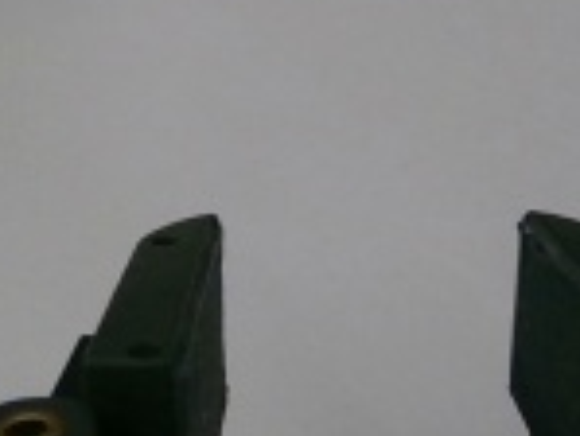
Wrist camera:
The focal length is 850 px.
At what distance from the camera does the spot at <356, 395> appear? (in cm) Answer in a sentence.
The spot at <356, 395> sits 20.8 cm from the camera.
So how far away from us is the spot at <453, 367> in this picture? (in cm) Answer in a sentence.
The spot at <453, 367> lies at roughly 21.0 cm from the camera.
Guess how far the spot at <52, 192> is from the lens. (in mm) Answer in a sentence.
The range from the camera to the spot at <52, 192> is 268 mm.
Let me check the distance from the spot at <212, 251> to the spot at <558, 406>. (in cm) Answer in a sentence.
The 3D distance between the spot at <212, 251> and the spot at <558, 406> comes to 4.2 cm.
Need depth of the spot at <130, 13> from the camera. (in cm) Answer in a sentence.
Along the camera's viewing axis, the spot at <130, 13> is 33.6 cm out.
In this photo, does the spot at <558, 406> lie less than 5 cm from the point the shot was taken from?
no
